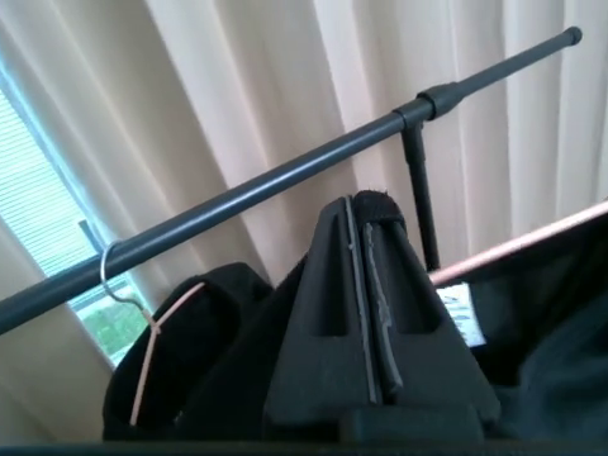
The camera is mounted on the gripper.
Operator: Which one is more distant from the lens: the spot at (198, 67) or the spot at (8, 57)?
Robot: the spot at (198, 67)
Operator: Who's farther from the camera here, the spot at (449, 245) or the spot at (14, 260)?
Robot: the spot at (449, 245)
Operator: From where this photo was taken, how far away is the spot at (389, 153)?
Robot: 668mm
